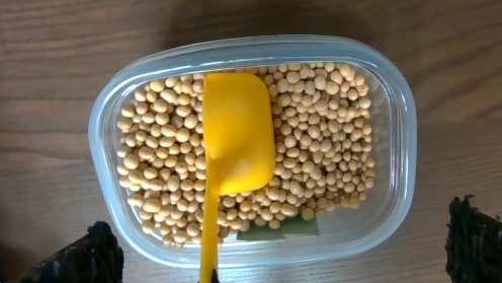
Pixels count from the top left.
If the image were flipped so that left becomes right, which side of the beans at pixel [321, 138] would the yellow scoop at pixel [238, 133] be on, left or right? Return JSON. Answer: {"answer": "right"}
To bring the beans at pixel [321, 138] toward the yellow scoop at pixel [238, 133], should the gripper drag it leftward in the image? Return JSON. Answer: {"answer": "yes"}
